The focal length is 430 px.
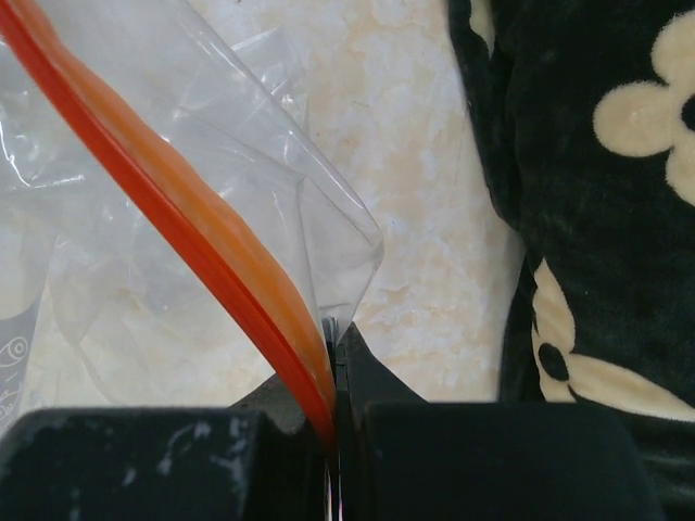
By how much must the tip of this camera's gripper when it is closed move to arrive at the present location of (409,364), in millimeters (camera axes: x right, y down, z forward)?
(57, 64, 211)

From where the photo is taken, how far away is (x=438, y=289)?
36.2 centimetres

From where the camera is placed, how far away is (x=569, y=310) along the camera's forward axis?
307 millimetres

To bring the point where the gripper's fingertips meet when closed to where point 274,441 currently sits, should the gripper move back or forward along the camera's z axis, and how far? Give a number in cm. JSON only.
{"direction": "back", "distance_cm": 11.2}

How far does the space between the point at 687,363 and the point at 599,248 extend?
3.33 inches

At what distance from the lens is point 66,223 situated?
250 mm

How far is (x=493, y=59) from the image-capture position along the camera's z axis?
34.0cm

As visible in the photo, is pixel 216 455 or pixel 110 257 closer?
pixel 216 455

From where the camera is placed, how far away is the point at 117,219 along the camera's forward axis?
258 millimetres

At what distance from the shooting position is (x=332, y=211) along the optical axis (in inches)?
12.33

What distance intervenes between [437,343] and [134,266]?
0.803 ft

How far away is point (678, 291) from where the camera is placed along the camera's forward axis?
24.9 cm

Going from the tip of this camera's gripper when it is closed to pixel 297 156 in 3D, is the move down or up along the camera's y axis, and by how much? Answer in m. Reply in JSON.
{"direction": "up", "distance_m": 0.095}

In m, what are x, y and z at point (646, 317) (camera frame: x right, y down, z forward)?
(0.188, 0.034, 0.265)

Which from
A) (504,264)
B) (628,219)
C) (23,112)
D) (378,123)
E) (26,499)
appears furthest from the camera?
(504,264)

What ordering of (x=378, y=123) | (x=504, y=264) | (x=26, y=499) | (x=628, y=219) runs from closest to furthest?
(x=26, y=499) < (x=628, y=219) < (x=378, y=123) < (x=504, y=264)

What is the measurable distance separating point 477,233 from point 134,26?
293 mm

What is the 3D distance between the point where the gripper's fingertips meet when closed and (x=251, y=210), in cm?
16.5

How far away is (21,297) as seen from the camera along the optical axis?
0.248m

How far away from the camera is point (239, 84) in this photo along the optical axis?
27.7cm

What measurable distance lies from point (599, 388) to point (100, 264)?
34.6 cm

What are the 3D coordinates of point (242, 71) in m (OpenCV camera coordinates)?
(-0.068, -0.126, 0.277)

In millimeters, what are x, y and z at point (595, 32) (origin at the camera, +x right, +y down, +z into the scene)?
(146, -137, 248)

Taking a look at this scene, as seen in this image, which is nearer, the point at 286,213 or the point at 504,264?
the point at 286,213

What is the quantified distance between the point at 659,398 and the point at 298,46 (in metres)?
0.336

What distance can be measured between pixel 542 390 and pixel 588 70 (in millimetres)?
246
